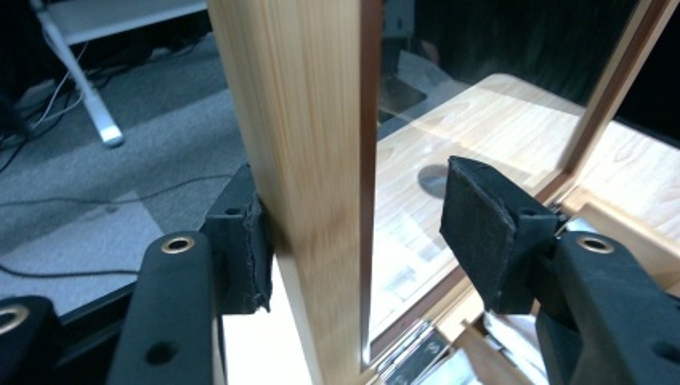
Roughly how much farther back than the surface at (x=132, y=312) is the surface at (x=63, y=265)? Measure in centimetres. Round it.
by 96 cm
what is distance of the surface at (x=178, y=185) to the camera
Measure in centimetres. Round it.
Its depth is about 124 cm.
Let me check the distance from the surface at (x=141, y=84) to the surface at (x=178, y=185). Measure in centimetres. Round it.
76 cm or so.
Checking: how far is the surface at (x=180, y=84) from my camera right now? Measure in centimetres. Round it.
Maybe 169 cm.
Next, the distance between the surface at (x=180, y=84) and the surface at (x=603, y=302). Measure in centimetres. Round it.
approx 191 cm
